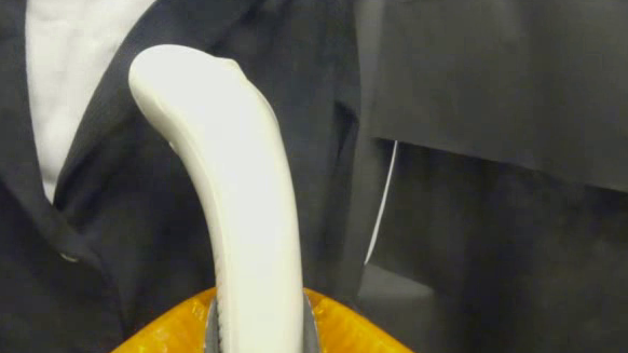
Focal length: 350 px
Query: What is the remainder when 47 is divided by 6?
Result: The remainder is 5, because 6 times 7 is 42.
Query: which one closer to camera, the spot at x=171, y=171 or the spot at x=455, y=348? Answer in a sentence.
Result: The nearer one is the spot at x=171, y=171.
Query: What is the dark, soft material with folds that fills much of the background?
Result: Black fabric
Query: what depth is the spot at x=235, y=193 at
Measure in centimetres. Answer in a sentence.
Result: The depth is 11.6 centimetres.
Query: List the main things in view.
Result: Curved white object, dark fabric, white cloth, orange gripper parts
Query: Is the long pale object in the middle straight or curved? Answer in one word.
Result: Curved
